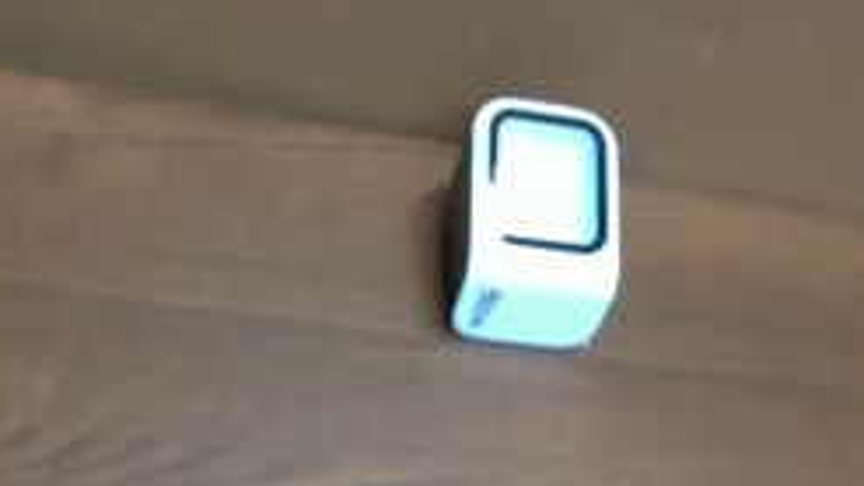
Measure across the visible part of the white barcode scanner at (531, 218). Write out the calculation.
Actual size ≈ 14.0 cm
Opposite edges: (531, 103), (531, 344)
Apparent size = 344 - 103 = 241 px
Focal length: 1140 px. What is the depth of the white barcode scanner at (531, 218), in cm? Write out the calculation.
Distance = focal length · actual size / apparent size = 1140 · 14.0 / 241 = 66.2 cm
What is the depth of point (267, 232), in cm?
68.6
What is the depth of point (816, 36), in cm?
69.4
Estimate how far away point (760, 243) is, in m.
0.78
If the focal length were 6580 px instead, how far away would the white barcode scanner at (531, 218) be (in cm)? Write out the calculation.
Distance = focal length · actual size / apparent size = 6580 · 14.0 / 241 = 382.2 cm
